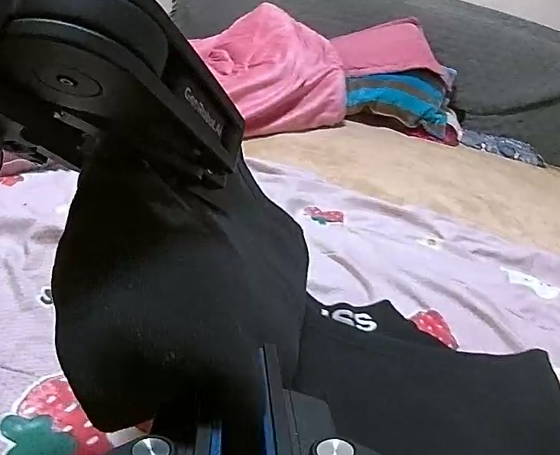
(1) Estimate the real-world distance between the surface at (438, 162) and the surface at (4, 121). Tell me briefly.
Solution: Around 128.5cm, point to point.
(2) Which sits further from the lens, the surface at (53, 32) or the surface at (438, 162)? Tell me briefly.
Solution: The surface at (438, 162), I'd say.
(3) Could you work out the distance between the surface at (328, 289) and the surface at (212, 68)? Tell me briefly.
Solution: Estimated: 108.7cm.
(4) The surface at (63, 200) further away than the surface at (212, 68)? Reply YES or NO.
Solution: NO.
